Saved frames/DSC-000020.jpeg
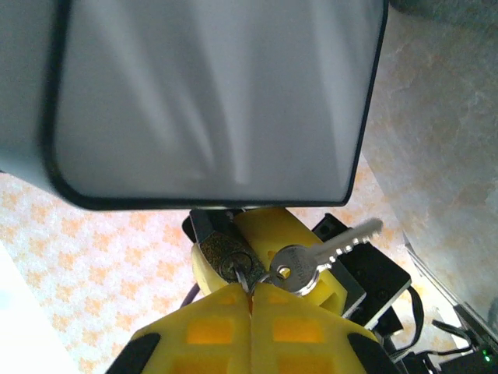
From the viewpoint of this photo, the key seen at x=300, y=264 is 0.112 m away.
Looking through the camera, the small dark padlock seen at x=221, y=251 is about 0.108 m away.
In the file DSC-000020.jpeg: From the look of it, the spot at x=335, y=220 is 0.194 m from the camera.
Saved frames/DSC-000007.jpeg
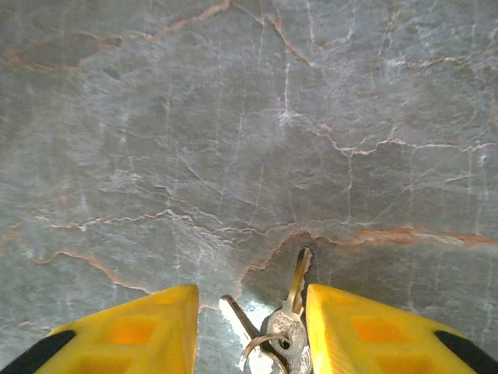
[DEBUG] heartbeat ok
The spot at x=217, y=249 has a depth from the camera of 0.122 m.
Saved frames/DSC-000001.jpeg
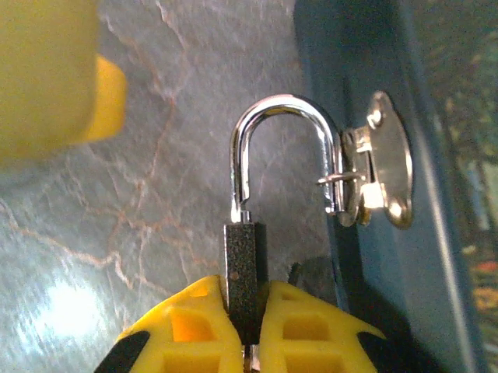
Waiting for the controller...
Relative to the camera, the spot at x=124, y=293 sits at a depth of 0.109 m.
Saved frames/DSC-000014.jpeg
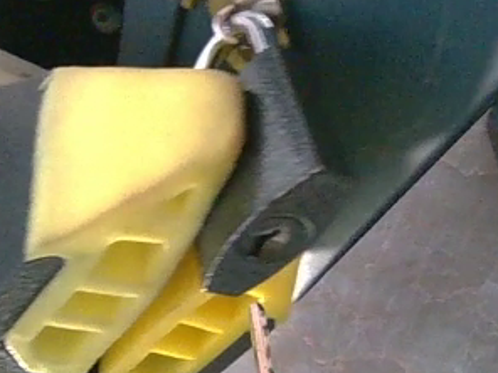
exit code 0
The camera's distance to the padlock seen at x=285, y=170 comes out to 0.096 m.
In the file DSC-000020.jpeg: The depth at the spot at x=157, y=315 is 0.774 m.
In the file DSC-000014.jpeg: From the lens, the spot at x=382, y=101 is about 0.108 m away.
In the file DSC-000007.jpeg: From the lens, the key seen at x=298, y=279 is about 0.111 m away.
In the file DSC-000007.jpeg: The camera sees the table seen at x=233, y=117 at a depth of 0.118 m.
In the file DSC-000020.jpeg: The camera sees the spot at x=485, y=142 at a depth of 0.156 m.
